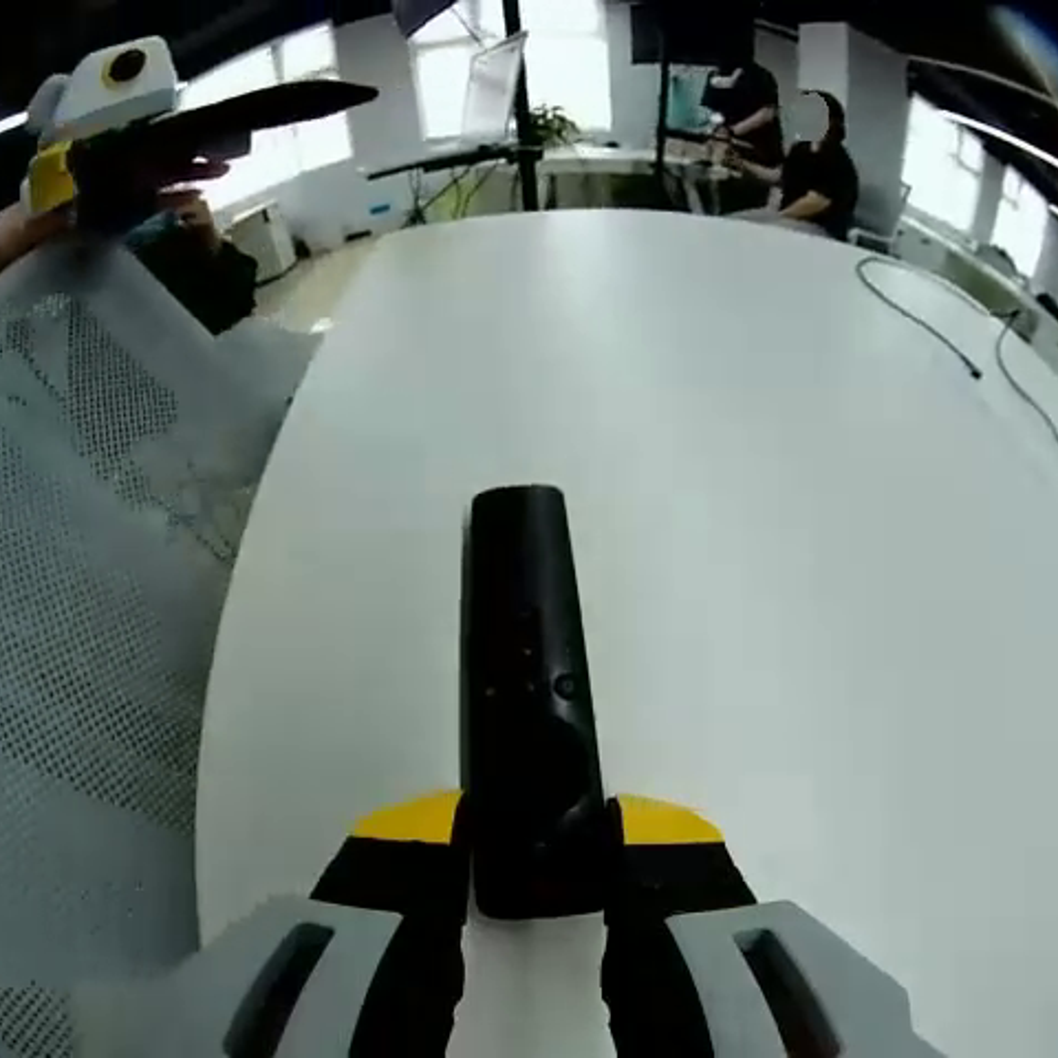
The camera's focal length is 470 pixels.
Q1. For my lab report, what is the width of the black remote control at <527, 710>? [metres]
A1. Maybe 0.04 m.

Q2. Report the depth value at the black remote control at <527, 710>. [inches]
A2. Estimated at 5 in.

